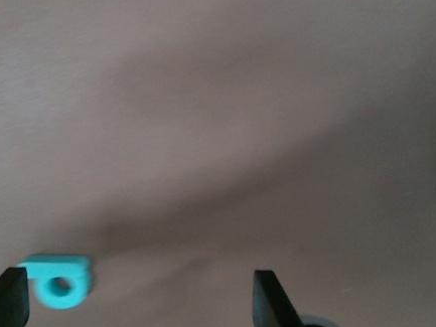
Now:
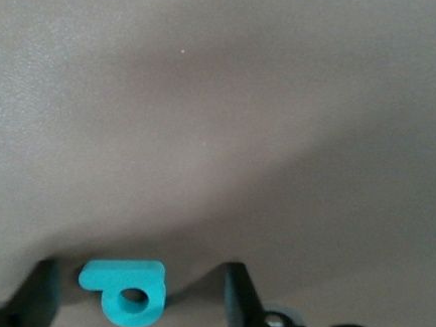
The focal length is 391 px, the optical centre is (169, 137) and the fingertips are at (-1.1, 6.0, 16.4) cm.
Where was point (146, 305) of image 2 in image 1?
[71, 290]
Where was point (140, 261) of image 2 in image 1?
[68, 256]
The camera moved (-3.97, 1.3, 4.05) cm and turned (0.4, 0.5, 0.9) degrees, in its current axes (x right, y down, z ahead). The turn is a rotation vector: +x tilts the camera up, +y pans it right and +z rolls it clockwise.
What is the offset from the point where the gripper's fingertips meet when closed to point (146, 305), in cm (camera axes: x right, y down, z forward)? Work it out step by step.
Match in image 1: (71, 290)
Lens distortion: small
With the camera's turn undone = (71, 290) rotated by (-0.4, -0.5, -0.9) degrees = (70, 295)
Shift in x = 70 - 146 = -76 px
Pixels from centre = 70 - 169 = -99 px
Depth = (focal length × move right - pixels from centre × move ahead) / shift = (391 × (-3.97) - (-99) × 4.05) / (-76) = (-1552.27 - (-400.95)) / (-76) = -1151.32 / (-76) = 15.1 cm
Right of the camera = (x - centre x) × depth / focal length = (146 - 169) × 15.1 / 391 = -0.9 cm
Down from the camera = (y - centre y) × depth / focal length = (305 - 137) × 15.1 / 391 = 6.5 cm
From the fingertips = (right, down, depth) - fingertips = (-0.9, 6.5, 15.1) - (-1.1, 6.0, 16.4) = (0.2, 0.5, -1.3) cm
Is that point where the fingertips would close? yes
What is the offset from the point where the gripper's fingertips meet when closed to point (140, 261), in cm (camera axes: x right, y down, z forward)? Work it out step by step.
Match in image 1: (68, 256)
Lens distortion: small
With the camera's turn undone = (68, 256) rotated by (-0.4, -0.5, -0.9) degrees = (66, 261)
Shift in x = 66 - 140 = -74 px
Pixels from centre = 66 - 169 = -103 px
Depth = (focal length × move right - pixels from centre × move ahead) / shift = (391 × (-3.97) - (-103) × 4.05) / (-74) = (-1552.27 - (-417.15)) / (-74) = -1135.12 / (-74) = 15.3 cm
Right of the camera = (x - centre x) × depth / focal length = (140 - 169) × 15.3 / 391 = -1.1 cm
Down from the camera = (y - centre y) × depth / focal length = (261 - 137) × 15.3 / 391 = 4.9 cm
From the fingertips = (right, down, depth) - fingertips = (-1.1, 4.9, 15.3) - (-1.1, 6.0, 16.4) = (0.0, -1.1, -1.1) cm
Is that point where the fingertips would close? maybe
